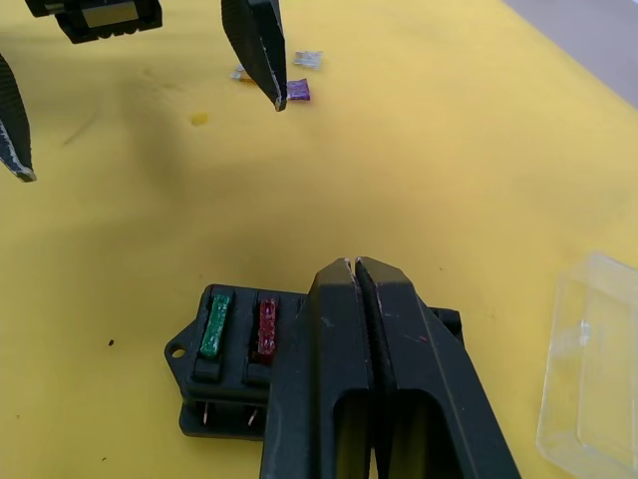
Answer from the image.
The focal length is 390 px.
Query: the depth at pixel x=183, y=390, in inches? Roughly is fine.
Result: about 5in
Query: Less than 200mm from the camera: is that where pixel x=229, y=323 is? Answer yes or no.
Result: yes
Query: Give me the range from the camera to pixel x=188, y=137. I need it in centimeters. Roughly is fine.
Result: about 21cm
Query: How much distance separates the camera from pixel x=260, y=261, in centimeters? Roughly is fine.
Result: about 17cm
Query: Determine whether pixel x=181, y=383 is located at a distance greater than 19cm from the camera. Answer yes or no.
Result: no
